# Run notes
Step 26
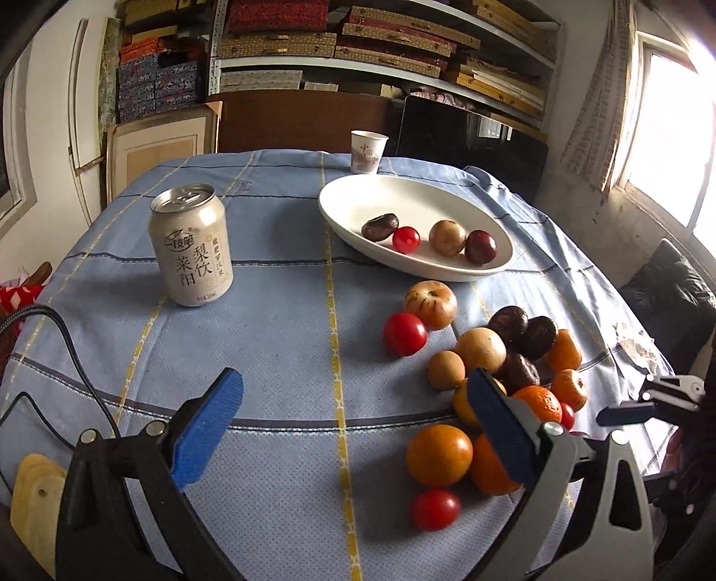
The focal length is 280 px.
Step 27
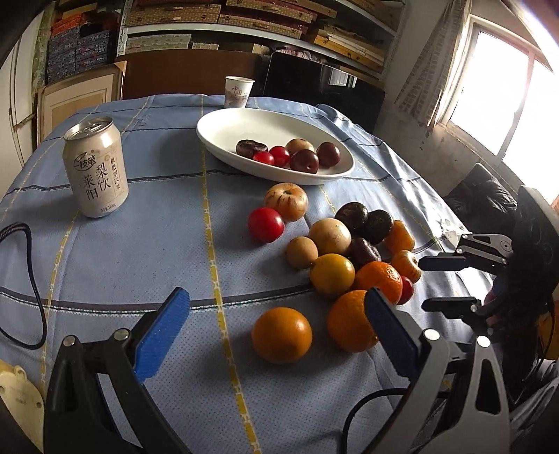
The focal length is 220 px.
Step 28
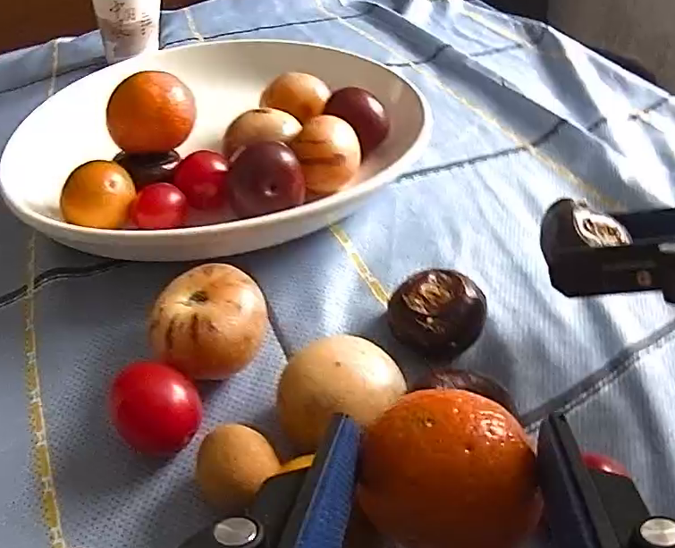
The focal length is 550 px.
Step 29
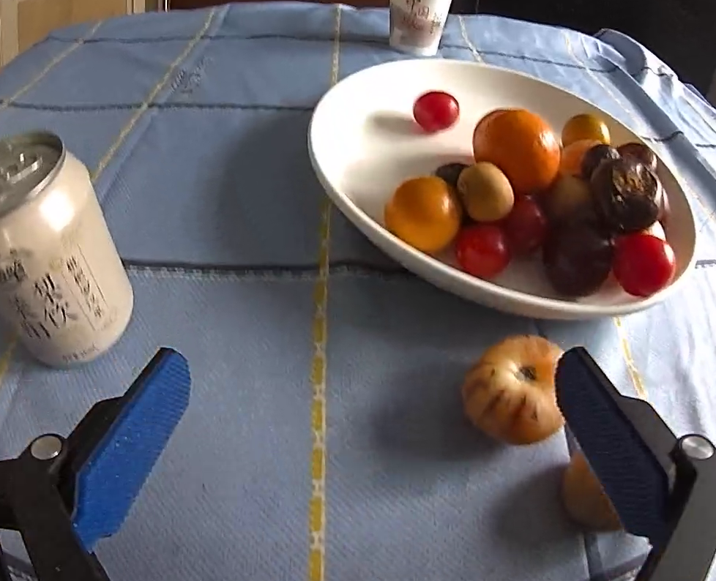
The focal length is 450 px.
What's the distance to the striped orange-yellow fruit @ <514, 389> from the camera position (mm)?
157 millimeters.

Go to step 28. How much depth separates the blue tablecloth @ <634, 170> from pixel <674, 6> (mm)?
Around 904 millimeters deeper.

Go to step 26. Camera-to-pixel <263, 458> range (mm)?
Somewhere near 132 millimeters.

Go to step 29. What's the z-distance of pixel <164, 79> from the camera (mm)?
Somewhere near 349 millimeters.

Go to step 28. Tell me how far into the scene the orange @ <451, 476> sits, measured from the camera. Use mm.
108 millimeters or so.

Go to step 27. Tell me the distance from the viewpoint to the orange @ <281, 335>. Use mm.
Roughly 115 millimeters.

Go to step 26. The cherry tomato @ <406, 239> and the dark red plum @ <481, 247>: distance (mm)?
Just about 90 millimeters.

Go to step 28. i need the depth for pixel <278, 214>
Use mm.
About 221 millimeters.

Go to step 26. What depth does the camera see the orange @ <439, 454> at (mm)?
Close to 119 millimeters.

